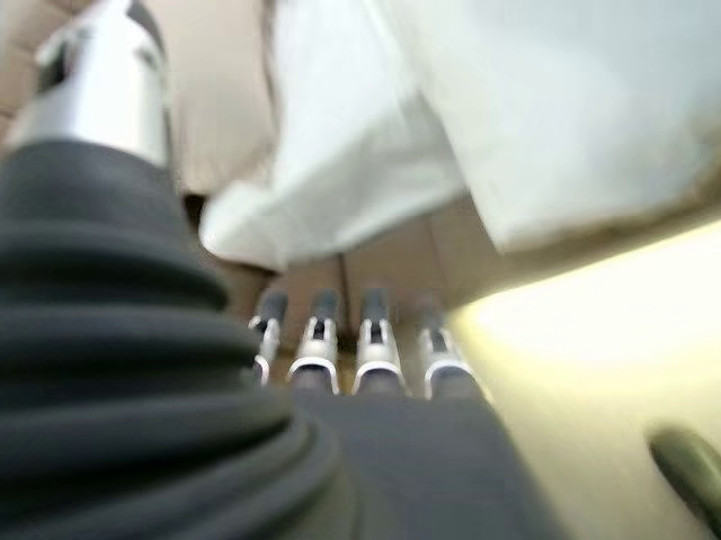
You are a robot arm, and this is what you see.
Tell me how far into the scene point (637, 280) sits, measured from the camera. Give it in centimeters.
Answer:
56.4 cm.
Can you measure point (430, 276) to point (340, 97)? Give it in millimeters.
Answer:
318 mm.
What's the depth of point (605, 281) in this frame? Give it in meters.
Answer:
0.599 m.
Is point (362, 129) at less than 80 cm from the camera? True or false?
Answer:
True.
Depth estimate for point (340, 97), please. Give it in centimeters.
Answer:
56.6 cm.
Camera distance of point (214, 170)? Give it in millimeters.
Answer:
709 mm.
